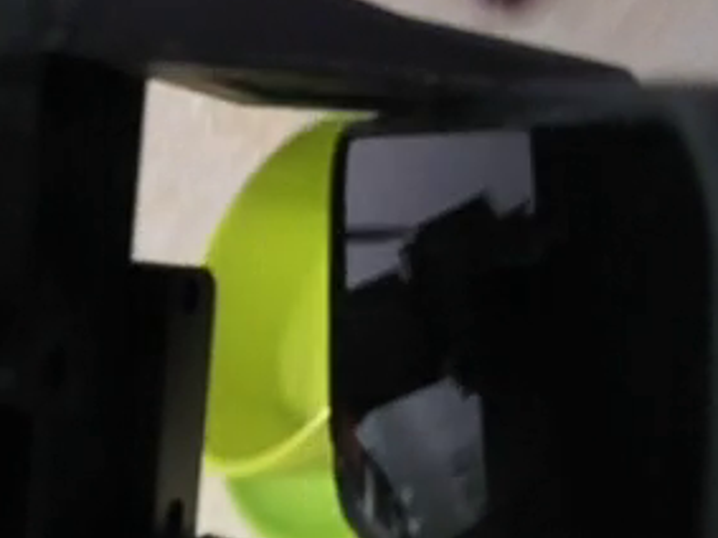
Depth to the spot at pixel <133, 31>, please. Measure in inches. roughly 6.5 in
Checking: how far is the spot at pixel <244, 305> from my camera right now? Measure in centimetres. roughly 42.1 cm
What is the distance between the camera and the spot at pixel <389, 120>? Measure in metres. roughly 0.210 m
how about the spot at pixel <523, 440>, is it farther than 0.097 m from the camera yep
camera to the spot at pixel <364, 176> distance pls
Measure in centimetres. roughly 22.7 cm
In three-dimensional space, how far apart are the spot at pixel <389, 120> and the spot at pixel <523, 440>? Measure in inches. roughly 2.6 in
